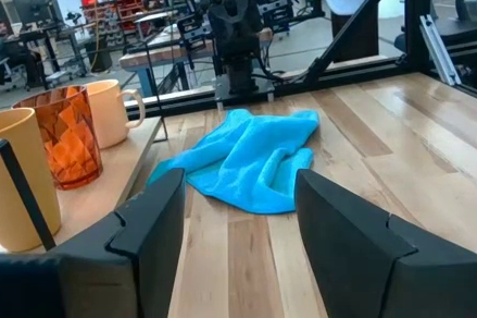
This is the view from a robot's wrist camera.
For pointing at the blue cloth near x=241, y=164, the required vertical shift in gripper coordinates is down.
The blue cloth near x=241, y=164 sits 37.0 centimeters from the gripper's fingertips.
